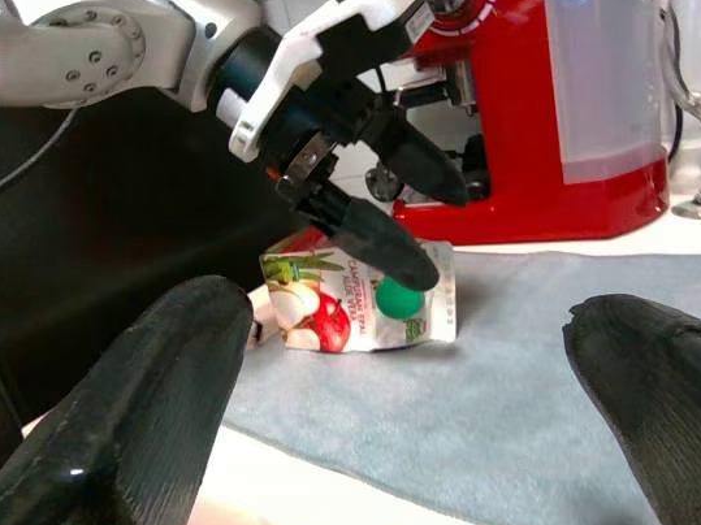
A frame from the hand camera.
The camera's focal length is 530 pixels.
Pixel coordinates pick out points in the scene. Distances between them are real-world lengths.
Point (x=683, y=326) is how far from point (x=403, y=294)?
244 millimeters.
i need the depth for point (x=202, y=69)
261 millimeters.
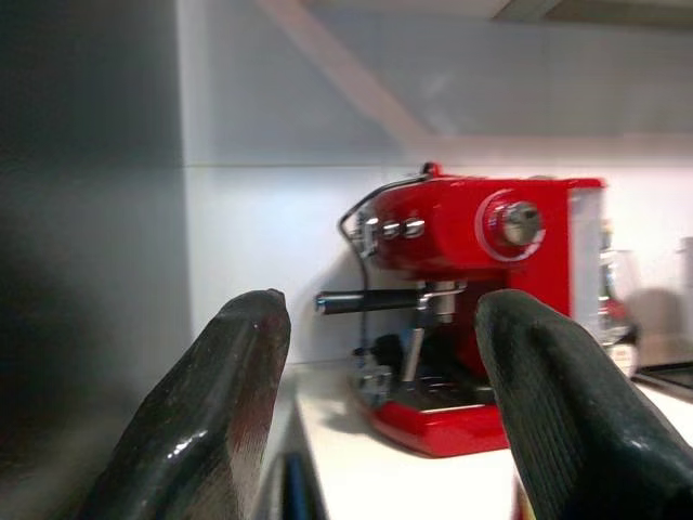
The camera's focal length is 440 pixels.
Point (x=607, y=89) is how far from point (x=348, y=108)?
518 millimeters.
i need the depth for point (x=348, y=108)
639 millimeters.
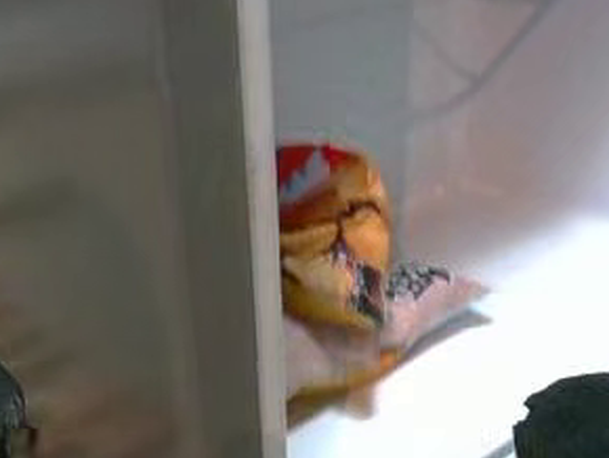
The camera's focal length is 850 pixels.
Point (x=540, y=335) is how far from point (x=343, y=278)?
122 millimeters.
i need the depth for point (x=532, y=99)
579 millimeters.
